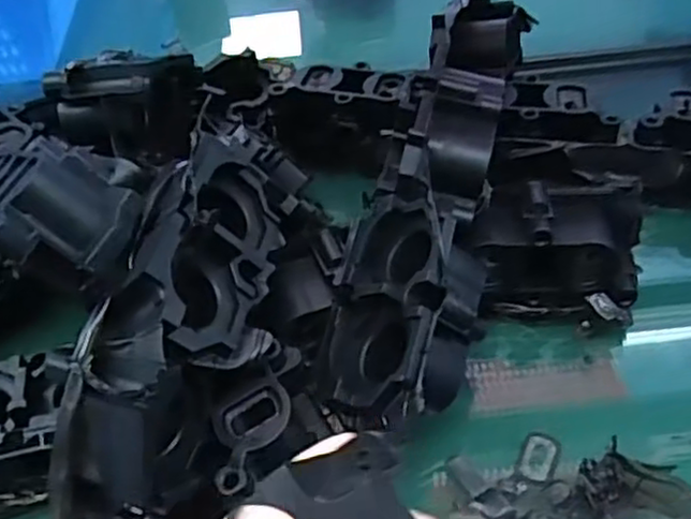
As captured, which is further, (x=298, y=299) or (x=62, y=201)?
(x=298, y=299)

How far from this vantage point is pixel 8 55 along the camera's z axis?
0.542 m

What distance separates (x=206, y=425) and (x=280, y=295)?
0.083 m

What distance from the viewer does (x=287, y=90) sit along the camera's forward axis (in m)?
0.455

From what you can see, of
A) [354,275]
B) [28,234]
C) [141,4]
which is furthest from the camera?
[141,4]

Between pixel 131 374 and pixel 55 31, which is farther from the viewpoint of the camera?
pixel 55 31

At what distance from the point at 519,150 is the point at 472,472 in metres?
0.197

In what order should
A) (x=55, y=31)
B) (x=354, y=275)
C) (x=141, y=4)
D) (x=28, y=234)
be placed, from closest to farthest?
1. (x=28, y=234)
2. (x=354, y=275)
3. (x=55, y=31)
4. (x=141, y=4)

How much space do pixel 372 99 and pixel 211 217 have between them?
0.182m

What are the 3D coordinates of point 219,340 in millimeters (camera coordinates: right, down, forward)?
(-48, 31, 283)

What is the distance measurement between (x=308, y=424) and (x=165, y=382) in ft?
0.280

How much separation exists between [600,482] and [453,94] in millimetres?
188

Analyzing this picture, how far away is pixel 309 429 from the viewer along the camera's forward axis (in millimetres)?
322

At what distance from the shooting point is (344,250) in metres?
0.353

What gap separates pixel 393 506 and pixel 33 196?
0.178 meters

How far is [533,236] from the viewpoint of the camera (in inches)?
13.85

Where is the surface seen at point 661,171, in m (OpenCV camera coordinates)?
(0.180, -0.050, 0.420)

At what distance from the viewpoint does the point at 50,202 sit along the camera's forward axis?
275mm

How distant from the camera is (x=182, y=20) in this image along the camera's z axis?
2.822 feet

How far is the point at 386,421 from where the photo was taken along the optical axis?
0.301m

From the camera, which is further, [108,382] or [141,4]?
[141,4]

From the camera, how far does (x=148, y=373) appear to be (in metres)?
0.258

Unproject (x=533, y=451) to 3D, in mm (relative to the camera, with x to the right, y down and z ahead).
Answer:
(85, 86, 332)
